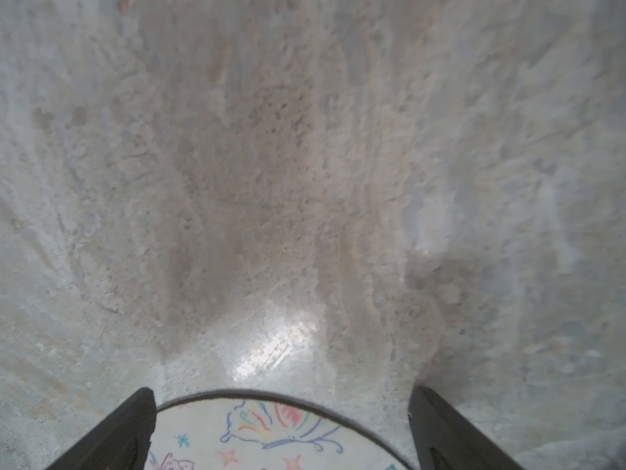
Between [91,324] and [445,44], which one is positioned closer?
[445,44]

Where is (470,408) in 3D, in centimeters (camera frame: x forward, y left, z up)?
(9.8, -5.5, -5.8)

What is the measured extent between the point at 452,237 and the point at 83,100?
119mm

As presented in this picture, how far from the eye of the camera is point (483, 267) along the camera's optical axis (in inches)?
3.32

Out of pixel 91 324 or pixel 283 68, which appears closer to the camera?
pixel 283 68

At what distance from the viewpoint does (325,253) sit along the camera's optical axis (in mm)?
86

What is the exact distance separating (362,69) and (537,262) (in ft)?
0.233

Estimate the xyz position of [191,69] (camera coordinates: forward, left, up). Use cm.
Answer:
(7.3, 3.5, 4.4)

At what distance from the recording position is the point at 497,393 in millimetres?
96

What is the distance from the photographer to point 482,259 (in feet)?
0.275

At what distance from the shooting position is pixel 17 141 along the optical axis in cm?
8.0

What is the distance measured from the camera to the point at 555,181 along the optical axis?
7.7 centimetres

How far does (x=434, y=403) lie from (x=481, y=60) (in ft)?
0.295

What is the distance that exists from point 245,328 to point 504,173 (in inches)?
3.61

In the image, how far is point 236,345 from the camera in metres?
0.098

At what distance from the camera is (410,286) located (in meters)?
0.087

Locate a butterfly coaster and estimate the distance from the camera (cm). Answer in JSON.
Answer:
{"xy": [275, 435], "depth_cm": 11.0}

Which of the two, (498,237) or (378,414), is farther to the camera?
(378,414)
